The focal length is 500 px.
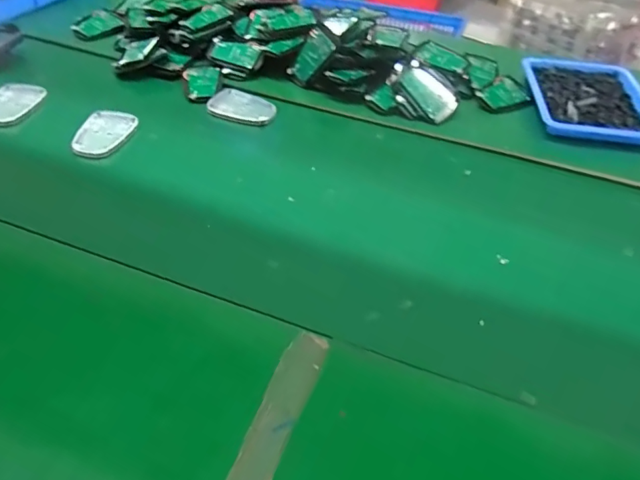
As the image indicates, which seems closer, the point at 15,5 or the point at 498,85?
the point at 498,85

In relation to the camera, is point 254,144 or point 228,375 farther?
point 254,144

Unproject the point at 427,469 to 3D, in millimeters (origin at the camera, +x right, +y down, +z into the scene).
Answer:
(84, 179, 399)

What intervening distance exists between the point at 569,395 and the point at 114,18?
98.3 centimetres

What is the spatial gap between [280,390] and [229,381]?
0.165ft

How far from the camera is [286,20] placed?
86.3 centimetres

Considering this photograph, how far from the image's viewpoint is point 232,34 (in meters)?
0.86

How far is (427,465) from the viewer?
40.1cm

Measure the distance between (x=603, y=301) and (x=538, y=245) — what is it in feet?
0.33

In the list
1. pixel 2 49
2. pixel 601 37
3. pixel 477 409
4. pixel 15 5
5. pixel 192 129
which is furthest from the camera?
pixel 601 37

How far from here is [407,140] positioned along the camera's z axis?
729mm

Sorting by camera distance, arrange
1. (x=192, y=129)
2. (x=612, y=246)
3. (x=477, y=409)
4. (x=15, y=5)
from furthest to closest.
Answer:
1. (x=15, y=5)
2. (x=192, y=129)
3. (x=612, y=246)
4. (x=477, y=409)

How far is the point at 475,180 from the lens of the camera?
2.302 ft

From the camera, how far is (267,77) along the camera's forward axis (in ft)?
2.73

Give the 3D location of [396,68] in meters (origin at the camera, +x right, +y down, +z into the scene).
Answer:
(0.118, -0.268, 0.784)

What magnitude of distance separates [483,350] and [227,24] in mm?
683

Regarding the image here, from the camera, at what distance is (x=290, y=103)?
78.7 centimetres

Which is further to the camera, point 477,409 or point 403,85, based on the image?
point 403,85

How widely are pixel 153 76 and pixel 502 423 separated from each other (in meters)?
0.73

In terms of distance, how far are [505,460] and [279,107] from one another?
0.57m

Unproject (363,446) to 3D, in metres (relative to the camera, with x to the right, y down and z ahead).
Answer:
(0.034, 0.165, 0.405)

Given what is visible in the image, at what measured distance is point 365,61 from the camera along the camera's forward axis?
0.83 meters

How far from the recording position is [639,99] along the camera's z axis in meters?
0.84
